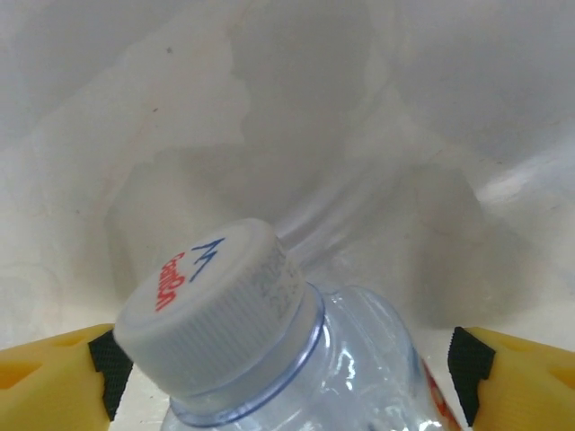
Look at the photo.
The white-capped bottle @ (211, 305) - right of the hand or not? Return a boolean.
false
